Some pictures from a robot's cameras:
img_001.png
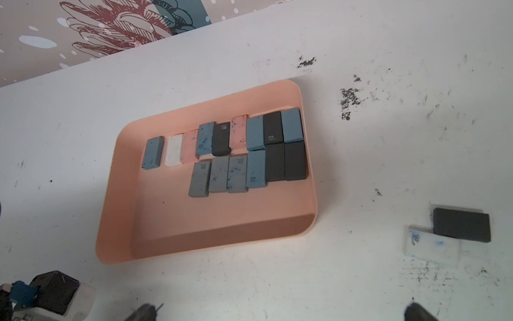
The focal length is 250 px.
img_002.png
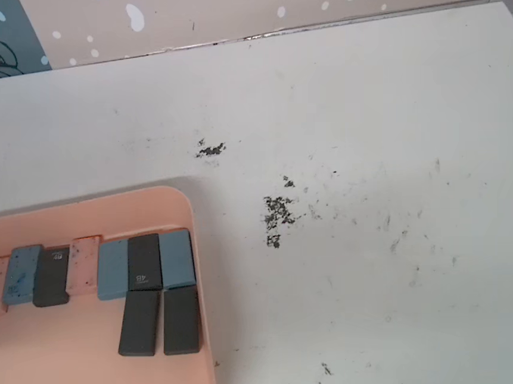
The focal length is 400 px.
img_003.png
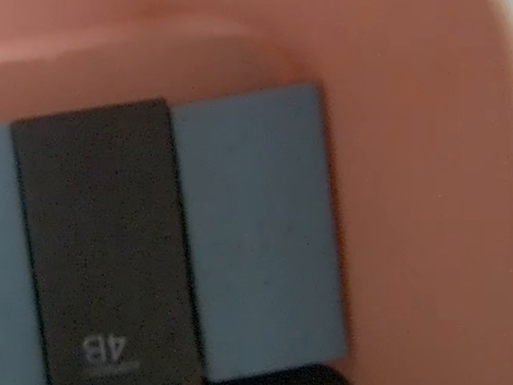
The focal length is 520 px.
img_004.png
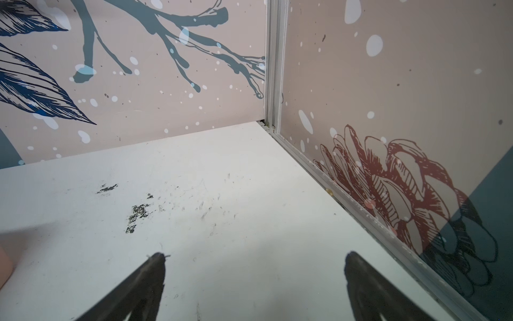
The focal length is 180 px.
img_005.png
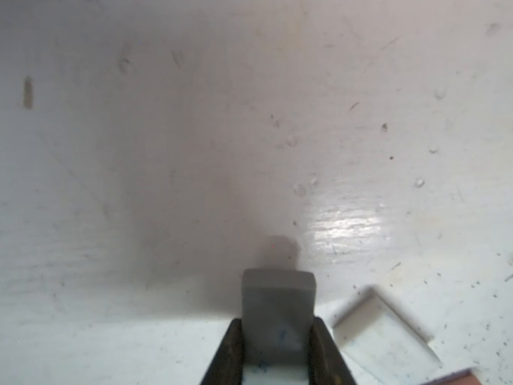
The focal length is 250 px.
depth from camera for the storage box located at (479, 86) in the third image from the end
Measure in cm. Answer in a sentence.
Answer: It's 6.6 cm away.
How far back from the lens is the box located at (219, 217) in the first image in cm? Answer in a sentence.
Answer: I'd say 31.9 cm.
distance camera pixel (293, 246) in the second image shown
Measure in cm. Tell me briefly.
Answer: Looks like 32.7 cm.
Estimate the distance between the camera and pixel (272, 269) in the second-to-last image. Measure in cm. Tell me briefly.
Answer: Maybe 20.3 cm.
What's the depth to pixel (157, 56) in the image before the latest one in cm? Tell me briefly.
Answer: Close to 38.9 cm.
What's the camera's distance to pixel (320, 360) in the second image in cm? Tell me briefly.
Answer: Maybe 27.7 cm.
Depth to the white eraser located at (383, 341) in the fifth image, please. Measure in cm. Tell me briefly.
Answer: 10.0 cm or so.
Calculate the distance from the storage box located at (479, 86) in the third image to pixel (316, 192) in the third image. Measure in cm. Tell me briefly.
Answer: Somewhere around 3.1 cm.
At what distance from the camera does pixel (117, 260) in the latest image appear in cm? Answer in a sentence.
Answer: Its depth is about 9.5 cm.
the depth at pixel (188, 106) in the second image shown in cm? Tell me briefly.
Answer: Looks like 41.8 cm.
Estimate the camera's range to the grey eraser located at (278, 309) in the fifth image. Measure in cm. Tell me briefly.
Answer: Roughly 8.4 cm from the viewpoint.
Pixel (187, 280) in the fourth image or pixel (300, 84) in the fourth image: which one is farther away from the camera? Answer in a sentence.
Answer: Pixel (300, 84) in the fourth image is farther.
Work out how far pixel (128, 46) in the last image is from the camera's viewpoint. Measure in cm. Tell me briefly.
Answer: Around 7.2 cm.
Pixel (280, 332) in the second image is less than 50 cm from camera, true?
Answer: yes
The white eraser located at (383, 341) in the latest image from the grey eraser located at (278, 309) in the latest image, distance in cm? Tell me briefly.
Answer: Best guess: 5.2 cm.
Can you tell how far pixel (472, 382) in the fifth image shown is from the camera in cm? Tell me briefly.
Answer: Roughly 11.9 cm.
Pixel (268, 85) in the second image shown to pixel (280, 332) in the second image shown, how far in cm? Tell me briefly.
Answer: About 24.2 cm apart.
